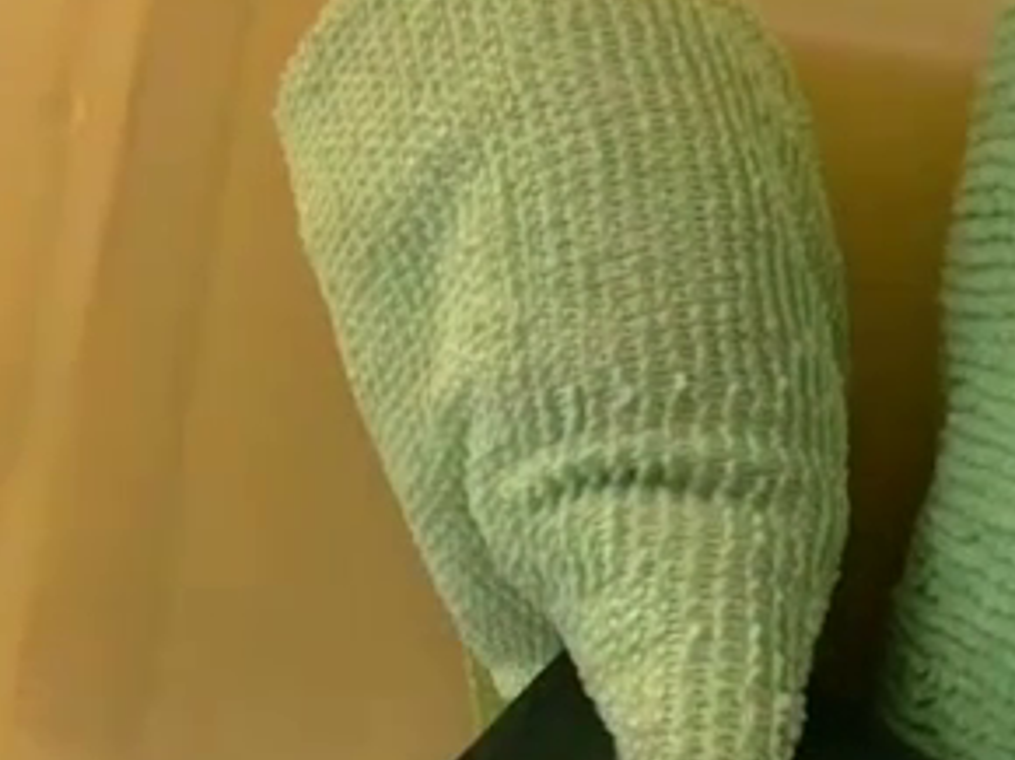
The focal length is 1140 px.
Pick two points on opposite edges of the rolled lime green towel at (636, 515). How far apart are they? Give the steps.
Real span ≈ 3.8 cm
Opposite edges: (423, 563), (844, 470)
Span in the image = √((844 − 423)² + (563 − 470)²) = 431 px
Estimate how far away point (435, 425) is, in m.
0.097
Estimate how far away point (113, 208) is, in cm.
12.2
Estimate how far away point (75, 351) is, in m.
0.125
